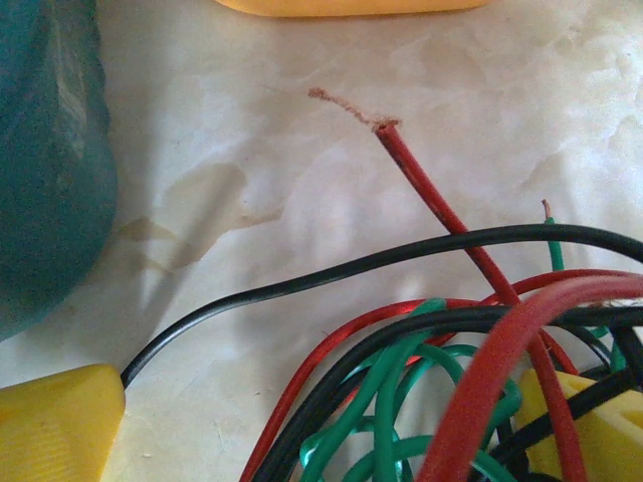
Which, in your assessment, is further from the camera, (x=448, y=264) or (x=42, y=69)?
(x=448, y=264)

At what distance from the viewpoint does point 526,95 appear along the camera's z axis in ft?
0.468

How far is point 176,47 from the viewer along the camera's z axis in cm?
13.8

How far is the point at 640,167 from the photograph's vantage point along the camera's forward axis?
13.5 centimetres

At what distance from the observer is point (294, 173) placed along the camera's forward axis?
124mm

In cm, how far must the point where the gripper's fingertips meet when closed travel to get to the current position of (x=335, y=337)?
1.6

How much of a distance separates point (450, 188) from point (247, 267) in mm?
69

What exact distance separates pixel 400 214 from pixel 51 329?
4.04 inches

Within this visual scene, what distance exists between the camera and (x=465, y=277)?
0.382ft

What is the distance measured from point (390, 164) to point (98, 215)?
0.086m

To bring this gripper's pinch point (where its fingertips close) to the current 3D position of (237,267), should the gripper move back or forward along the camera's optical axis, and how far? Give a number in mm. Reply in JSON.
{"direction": "forward", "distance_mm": 19}

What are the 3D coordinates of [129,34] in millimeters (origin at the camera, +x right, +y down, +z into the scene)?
(-66, -74, 139)

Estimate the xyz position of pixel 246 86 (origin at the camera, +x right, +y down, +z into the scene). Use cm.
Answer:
(-2.3, -5.4, 13.5)

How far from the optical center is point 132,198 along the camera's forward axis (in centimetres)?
11.8

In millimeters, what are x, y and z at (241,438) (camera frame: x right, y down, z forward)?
(-18, 48, 98)

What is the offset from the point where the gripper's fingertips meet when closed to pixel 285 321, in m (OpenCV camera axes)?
(-0.009, -0.013, 0.015)

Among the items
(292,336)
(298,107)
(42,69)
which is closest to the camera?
(42,69)

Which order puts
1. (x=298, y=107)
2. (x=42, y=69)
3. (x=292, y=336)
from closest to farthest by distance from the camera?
(x=42, y=69) → (x=292, y=336) → (x=298, y=107)

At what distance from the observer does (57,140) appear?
70mm

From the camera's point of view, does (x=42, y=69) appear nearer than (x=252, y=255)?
Yes

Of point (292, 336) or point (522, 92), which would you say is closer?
point (292, 336)

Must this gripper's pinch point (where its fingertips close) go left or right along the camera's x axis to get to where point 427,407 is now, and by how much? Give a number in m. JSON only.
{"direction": "right", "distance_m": 0.029}

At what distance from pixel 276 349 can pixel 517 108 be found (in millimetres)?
118

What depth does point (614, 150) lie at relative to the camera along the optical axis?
137 mm

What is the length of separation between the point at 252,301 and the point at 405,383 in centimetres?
4.5

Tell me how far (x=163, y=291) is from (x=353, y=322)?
53 mm

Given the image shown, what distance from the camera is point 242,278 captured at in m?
0.112
